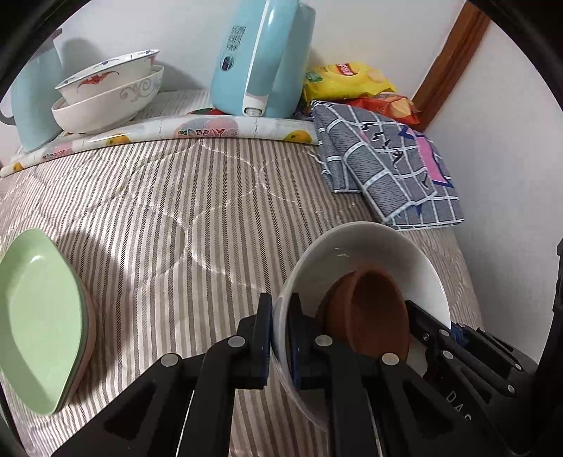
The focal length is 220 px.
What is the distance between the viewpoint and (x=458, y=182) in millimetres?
364

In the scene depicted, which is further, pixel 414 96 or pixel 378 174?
pixel 414 96

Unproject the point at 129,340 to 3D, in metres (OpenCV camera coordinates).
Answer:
(-0.114, 0.073, 0.124)

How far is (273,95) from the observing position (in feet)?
0.799

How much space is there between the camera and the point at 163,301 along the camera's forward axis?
14.8 cm

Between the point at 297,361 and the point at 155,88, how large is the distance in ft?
1.156

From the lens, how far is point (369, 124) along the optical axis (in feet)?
0.810

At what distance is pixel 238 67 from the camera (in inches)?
8.15

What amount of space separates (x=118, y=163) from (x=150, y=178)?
0.060 m

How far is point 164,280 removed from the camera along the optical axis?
0.509ft

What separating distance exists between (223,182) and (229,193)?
0.052 ft

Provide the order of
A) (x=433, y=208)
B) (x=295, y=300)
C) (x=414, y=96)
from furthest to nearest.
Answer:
(x=414, y=96)
(x=433, y=208)
(x=295, y=300)

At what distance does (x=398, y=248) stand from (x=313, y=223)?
0.343ft

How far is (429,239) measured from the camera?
10.53 inches

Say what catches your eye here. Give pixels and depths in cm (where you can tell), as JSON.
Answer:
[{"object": "white bowl", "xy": [369, 250], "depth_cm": 12.9}, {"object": "blue kettle", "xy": [260, 56]}, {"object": "green plate", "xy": [38, 316]}, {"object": "brown dish", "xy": [373, 309], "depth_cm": 12.6}, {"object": "folded grey cloth", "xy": [387, 162]}]

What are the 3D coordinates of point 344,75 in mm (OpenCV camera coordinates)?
(118, -302, 285)

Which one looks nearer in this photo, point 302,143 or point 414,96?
point 302,143

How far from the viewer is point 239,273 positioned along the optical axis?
0.175 meters
